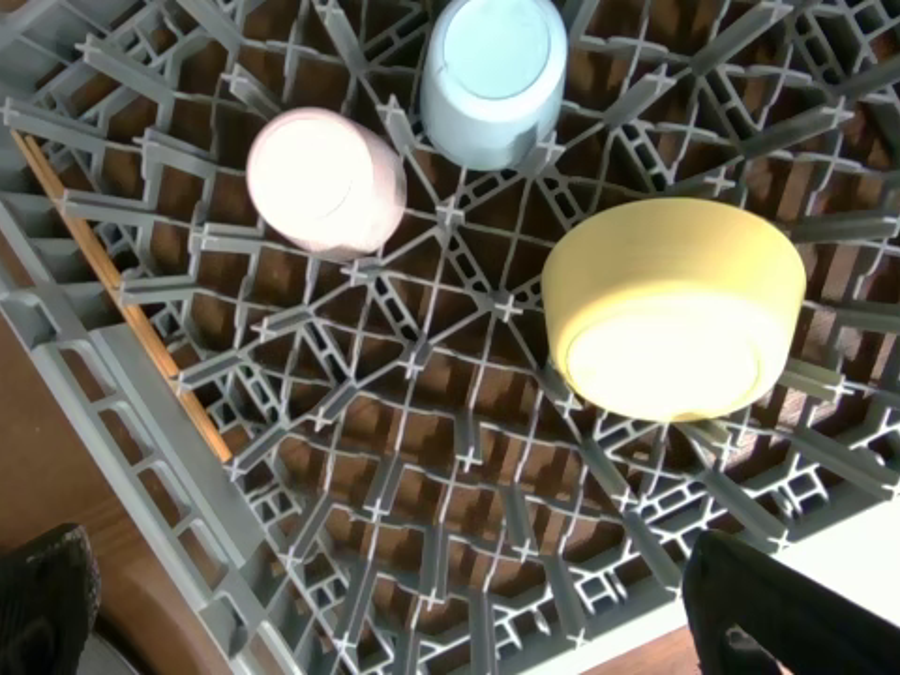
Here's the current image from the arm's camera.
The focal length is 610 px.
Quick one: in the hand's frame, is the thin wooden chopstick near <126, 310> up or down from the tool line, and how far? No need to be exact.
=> 0.07 meters down
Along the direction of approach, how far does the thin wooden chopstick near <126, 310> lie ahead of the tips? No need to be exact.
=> Roughly 0.28 meters
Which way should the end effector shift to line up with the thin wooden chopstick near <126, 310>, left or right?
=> Left
